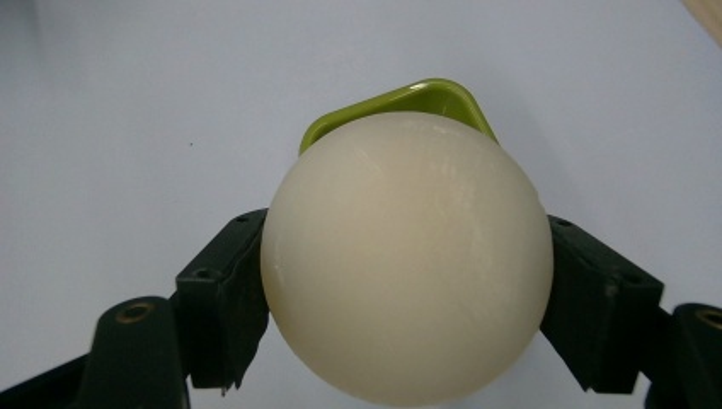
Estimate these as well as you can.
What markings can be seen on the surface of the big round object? Faint, light scuff marks
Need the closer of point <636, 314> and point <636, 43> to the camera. Point <636, 314> is closest.
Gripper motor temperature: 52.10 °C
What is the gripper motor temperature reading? The gripper motor temperature is 52.10 °C.
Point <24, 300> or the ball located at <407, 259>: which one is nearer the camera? The nearer one is the ball located at <407, 259>.
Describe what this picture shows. A black two-fingered gripper holds a cream-coloured ball, with a shiny green dish-like object partly hidden behind it on a pale surface.
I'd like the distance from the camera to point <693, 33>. Approximately 9.3 inches.
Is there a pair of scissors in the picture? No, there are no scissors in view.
